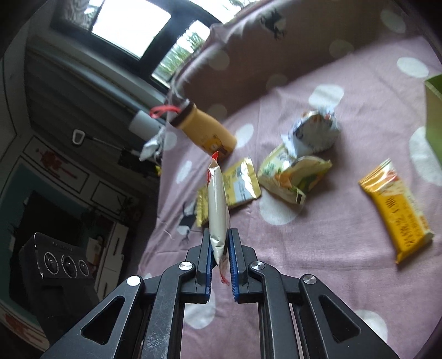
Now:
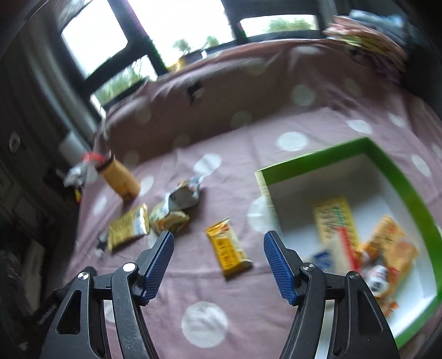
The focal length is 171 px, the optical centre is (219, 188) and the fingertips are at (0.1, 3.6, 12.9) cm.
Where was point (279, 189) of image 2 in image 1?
out of view
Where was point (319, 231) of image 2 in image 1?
out of view
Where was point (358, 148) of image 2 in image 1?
out of view
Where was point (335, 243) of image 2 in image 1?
out of view
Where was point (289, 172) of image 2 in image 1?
out of view
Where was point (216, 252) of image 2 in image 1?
[386, 220]
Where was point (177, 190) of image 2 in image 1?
[305, 122]
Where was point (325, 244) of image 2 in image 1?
out of view
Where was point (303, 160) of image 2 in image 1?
out of view
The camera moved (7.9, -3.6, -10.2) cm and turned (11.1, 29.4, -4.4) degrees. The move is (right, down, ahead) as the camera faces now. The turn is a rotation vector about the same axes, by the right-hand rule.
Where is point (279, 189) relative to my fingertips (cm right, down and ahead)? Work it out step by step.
In image 1: out of view, so can't triangulate
Depth by eye ≈ 24.5 cm
Right of the camera ≈ 9.0 cm
Down from the camera ≈ 0.1 cm
Offset = (right, down, depth) - fingertips = (9.0, 0.1, 24.5) - (0.1, 3.6, 12.9) = (8.9, -3.5, 11.6) cm
Is that point where the fingertips would close? no
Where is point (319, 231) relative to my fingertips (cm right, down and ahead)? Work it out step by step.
In image 1: out of view, so can't triangulate
Depth by eye ≈ 19.1 cm
Right of the camera ≈ 13.0 cm
Down from the camera ≈ 5.5 cm
Offset = (right, down, depth) - fingertips = (13.0, 5.5, 19.1) - (0.1, 3.6, 12.9) = (12.9, 1.9, 6.2) cm
Is that point where the fingertips would close? no
